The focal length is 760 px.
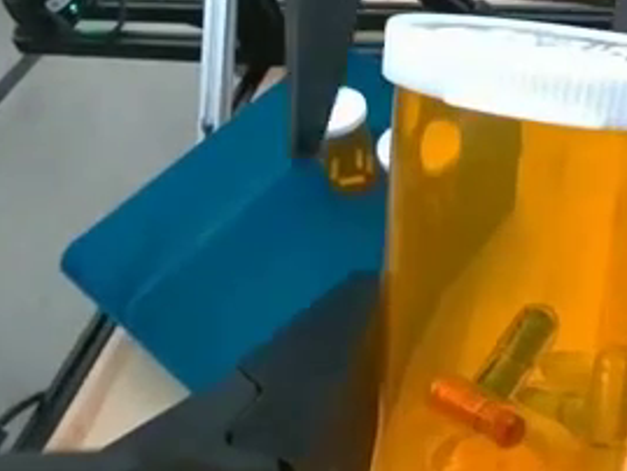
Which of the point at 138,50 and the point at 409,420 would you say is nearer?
the point at 409,420

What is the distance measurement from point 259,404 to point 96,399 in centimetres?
47.1

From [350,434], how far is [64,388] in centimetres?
47.8

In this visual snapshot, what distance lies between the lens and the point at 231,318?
0.531 meters

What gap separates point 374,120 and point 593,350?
484mm

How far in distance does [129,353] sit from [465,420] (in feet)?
1.520

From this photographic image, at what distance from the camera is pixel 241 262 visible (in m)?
0.558

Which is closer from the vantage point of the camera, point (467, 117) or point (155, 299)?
point (467, 117)

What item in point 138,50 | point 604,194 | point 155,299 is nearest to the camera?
point 604,194

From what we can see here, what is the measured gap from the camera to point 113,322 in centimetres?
54.8

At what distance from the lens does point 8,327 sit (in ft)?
5.802

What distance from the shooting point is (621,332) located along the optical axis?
0.281ft

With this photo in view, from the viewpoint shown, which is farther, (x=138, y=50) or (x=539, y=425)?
(x=138, y=50)

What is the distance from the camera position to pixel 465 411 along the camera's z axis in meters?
0.091

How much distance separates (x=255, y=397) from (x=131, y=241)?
0.478 metres

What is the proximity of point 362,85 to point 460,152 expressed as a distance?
1.594ft

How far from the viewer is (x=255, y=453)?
6.3 centimetres

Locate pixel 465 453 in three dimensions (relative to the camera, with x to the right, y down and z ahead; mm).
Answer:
(19, 27, 94)

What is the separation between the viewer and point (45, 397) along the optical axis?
525mm

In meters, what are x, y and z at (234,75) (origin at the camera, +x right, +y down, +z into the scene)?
(-0.067, -0.140, 0.667)

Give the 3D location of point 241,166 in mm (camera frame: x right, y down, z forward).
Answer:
(-51, -51, 566)

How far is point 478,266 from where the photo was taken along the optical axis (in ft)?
0.281

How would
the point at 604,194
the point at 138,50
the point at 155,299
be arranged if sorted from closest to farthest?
1. the point at 604,194
2. the point at 155,299
3. the point at 138,50
